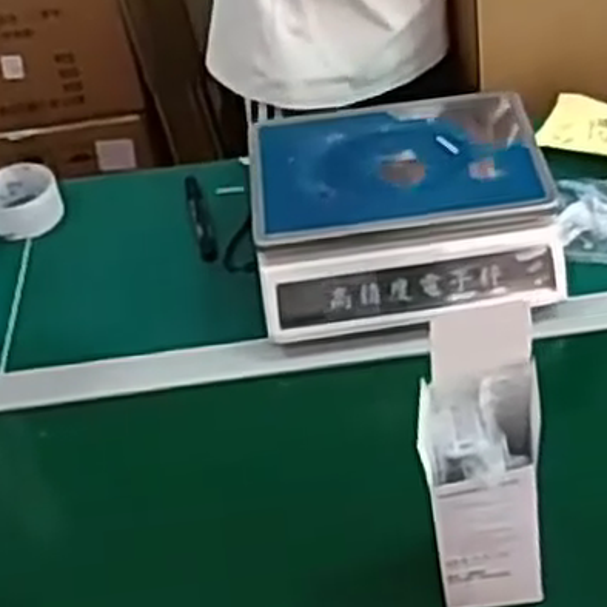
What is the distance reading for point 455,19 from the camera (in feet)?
4.36

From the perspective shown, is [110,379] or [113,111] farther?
[113,111]

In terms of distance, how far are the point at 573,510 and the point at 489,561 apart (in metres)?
0.57

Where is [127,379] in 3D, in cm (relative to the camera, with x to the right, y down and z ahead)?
(-16.6, 7.1, 104.9)

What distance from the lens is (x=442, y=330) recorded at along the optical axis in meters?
0.72

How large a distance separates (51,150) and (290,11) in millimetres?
726

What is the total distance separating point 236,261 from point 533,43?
485 mm

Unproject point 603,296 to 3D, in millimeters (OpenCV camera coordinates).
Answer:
(278, -6, 996)

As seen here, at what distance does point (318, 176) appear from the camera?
1.03 m

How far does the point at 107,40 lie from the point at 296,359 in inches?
33.11

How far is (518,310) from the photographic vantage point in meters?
0.72

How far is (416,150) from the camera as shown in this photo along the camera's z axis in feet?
3.44

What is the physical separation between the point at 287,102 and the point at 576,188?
348 mm

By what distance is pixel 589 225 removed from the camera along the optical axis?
1.08 m

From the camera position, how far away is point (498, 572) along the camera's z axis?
798mm

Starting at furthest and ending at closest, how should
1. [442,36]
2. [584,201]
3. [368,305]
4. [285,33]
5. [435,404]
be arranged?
1. [442,36]
2. [285,33]
3. [584,201]
4. [368,305]
5. [435,404]

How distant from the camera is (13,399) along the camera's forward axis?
1.04 meters

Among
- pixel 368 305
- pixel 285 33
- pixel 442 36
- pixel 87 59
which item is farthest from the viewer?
pixel 87 59

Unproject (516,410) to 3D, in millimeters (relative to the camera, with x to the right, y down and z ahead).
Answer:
(146, 73, 744)

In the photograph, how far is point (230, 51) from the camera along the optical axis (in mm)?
1280

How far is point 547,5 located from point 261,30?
35.7 centimetres

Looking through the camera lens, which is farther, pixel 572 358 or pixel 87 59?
pixel 87 59
